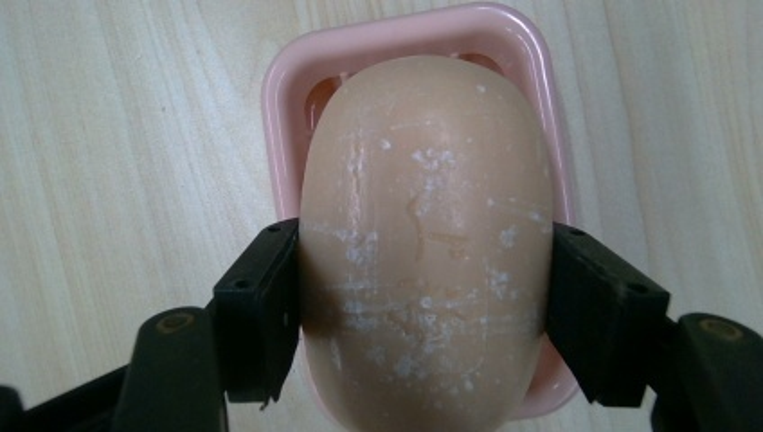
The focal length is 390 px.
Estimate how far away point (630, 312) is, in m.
0.063
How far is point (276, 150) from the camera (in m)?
0.115
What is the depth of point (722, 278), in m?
0.143
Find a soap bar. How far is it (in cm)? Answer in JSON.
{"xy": [425, 213], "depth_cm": 6.8}
